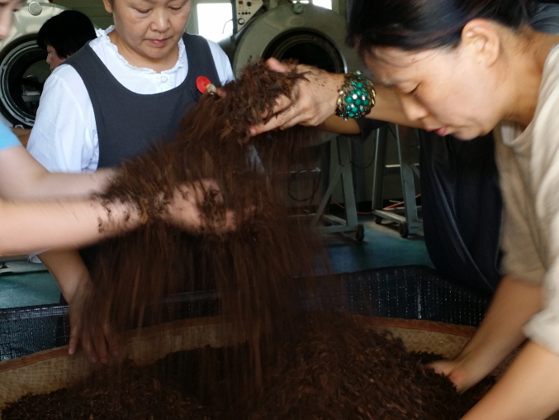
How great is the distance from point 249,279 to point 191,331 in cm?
26

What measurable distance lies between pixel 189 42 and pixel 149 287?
883 mm

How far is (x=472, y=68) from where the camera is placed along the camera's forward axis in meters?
0.89

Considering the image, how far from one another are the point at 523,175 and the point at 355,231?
3994mm

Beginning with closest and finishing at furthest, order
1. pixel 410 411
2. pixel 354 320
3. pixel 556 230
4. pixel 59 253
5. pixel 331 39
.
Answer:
pixel 556 230 → pixel 410 411 → pixel 354 320 → pixel 59 253 → pixel 331 39

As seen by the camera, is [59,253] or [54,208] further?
[59,253]

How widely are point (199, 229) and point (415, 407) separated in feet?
1.37

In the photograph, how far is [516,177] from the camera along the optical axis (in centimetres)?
106

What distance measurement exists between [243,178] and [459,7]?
1.35 ft

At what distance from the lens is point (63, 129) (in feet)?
5.09

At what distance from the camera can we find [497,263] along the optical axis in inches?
58.6

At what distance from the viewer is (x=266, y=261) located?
1099mm

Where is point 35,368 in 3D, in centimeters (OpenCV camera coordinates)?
(-42, 28, 119)

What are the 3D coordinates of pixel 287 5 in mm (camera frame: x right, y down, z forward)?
(62, -1527, 5113)

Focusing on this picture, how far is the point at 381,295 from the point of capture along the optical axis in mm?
1497

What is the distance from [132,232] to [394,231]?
14.5 ft

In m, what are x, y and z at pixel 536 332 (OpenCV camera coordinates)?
(0.28, 0.13, 0.75)

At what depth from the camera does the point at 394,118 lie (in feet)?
4.70

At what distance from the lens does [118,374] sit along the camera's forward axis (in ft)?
3.71

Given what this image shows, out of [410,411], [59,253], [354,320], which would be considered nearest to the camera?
[410,411]

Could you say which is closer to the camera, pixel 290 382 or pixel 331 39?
pixel 290 382

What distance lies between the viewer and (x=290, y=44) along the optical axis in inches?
203
